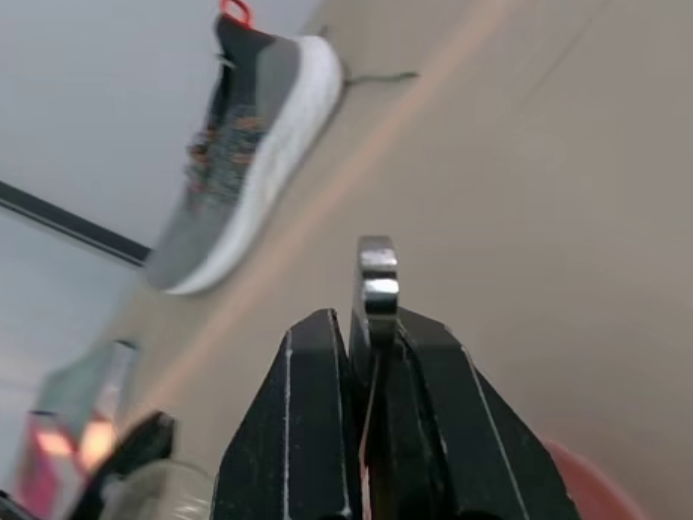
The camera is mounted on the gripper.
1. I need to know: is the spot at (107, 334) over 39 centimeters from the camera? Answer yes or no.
Yes.
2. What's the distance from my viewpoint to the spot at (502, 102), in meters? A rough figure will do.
0.36 meters.
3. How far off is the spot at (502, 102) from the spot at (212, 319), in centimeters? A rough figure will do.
31 centimeters.
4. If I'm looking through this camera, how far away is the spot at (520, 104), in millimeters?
348 millimeters.
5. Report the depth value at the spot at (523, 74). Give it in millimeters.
358 millimeters.
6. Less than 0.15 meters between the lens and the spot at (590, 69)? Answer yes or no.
No.
